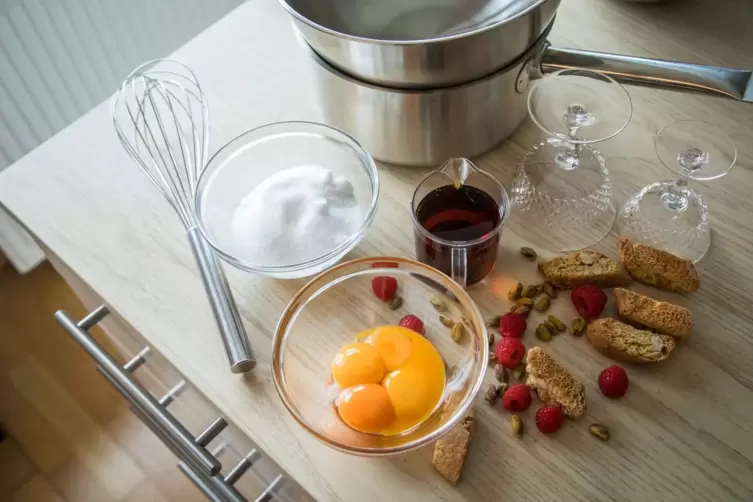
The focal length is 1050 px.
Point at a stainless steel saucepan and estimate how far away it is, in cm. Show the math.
Pixel: (482, 101)
Endpoints: (326, 121), (750, 73)
Apparent size = √((750 - 326)² + (121 - 73)²) = 427 px
Actual size ≈ 30.2 cm
Distance from the camera = focal length × actual size / apparent size = 1050 × 30.2 / 427 = 74.3 cm
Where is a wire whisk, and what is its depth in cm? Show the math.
Pixel: (175, 170)
Endpoints: (145, 65), (244, 371)
Apparent size = √((244 - 145)² + (371 - 65)²) = 322 px
Actual size ≈ 25.5 cm
Distance from the camera = focal length × actual size / apparent size = 1050 × 25.5 / 322 = 83.2 cm
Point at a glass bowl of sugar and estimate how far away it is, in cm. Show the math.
Pixel: (287, 198)
Endpoints: (197, 220), (377, 178)
Apparent size = √((377 - 197)² + (220 - 178)²) = 185 px
Actual size ≈ 13.3 cm
Distance from the camera = focal length × actual size / apparent size = 1050 × 13.3 / 185 = 75.5 cm
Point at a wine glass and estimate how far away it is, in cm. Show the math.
Pixel: (569, 161)
Endpoints: (553, 249), (585, 71)
Apparent size = √((585 - 553)² + (249 - 71)²) = 181 px
Actual size ≈ 13.2 cm
Distance from the camera = focal length × actual size / apparent size = 1050 × 13.2 / 181 = 76.6 cm
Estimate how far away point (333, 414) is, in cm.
68.0
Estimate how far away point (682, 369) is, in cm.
69.8
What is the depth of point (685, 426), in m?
0.679
